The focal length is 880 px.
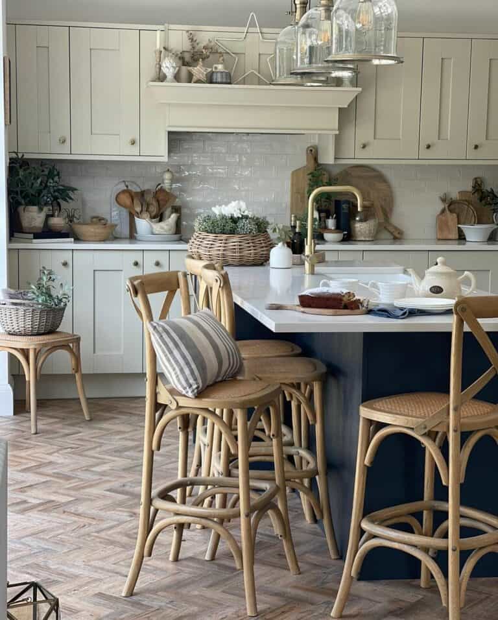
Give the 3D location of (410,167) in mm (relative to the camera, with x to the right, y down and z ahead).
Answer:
(1190, -1047, 6477)

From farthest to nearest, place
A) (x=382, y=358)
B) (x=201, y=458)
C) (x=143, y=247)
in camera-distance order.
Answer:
1. (x=143, y=247)
2. (x=201, y=458)
3. (x=382, y=358)

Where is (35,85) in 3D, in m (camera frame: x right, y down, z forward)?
(-1.36, -1.42, 5.60)

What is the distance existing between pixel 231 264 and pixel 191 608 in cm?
197

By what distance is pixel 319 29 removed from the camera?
3.41m

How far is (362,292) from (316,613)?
1250 millimetres

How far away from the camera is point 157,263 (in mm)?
5645

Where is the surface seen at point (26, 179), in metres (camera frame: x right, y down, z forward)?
(-1.42, -0.83, 5.62)

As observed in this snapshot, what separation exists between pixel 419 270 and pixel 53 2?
293 cm

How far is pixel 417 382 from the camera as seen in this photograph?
2902 millimetres

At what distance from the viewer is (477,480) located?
298cm

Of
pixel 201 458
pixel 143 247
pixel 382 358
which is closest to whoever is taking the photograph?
pixel 382 358

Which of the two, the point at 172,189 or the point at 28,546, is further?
the point at 172,189

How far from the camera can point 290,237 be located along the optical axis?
4.64m

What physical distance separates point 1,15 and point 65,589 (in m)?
3.45

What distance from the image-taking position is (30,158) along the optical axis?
19.1 feet

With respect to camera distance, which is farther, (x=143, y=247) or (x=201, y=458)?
(x=143, y=247)

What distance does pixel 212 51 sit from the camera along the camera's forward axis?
18.7ft

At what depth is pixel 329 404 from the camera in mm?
3344

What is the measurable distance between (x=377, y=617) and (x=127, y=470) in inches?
71.2

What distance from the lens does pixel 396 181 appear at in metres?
6.48

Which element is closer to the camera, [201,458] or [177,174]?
[201,458]

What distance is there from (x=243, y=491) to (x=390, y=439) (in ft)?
1.74
